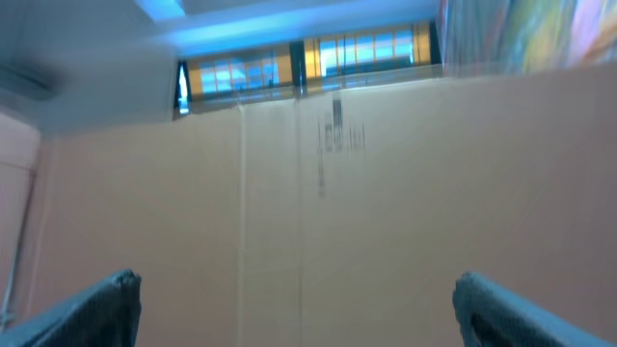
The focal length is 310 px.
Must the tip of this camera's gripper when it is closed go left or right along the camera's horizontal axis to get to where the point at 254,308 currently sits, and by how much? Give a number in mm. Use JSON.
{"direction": "left", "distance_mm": 110}

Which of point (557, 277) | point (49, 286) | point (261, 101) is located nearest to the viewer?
point (557, 277)

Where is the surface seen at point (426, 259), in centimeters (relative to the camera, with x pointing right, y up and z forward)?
(23.4, -17.0, 60.5)

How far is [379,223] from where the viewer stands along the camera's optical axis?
0.645 meters

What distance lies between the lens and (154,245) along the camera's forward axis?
781mm

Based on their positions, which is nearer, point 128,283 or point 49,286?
point 128,283

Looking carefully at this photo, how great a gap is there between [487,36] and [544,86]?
1.492m

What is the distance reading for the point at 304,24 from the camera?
2.703 m

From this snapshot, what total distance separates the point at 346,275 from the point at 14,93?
3.750m

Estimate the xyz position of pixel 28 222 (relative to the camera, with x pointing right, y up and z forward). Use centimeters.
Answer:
(-82.4, -14.9, 92.0)

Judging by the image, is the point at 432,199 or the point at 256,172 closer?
the point at 432,199

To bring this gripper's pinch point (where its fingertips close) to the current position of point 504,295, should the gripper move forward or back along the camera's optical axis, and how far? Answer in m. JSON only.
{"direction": "back", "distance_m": 0.019}

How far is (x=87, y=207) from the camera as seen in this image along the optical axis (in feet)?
2.854

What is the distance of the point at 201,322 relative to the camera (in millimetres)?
702

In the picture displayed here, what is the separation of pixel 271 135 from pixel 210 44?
2586 millimetres

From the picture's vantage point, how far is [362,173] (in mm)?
677

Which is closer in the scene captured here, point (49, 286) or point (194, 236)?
point (194, 236)

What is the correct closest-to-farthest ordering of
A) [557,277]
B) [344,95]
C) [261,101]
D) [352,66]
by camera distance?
1. [557,277]
2. [344,95]
3. [261,101]
4. [352,66]

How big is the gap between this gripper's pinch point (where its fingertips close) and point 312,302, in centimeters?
59.9

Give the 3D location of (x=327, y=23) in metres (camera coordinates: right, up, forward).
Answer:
(0.187, 1.292, 2.713)

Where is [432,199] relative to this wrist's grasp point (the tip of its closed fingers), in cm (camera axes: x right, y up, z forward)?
(25.4, -1.9, 53.1)

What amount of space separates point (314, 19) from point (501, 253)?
2572 millimetres

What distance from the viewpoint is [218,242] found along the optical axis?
0.734 meters

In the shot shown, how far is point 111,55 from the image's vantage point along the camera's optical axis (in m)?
3.005

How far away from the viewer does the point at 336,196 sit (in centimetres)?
68.1

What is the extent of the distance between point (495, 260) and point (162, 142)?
0.825 m

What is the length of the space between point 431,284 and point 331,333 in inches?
8.64
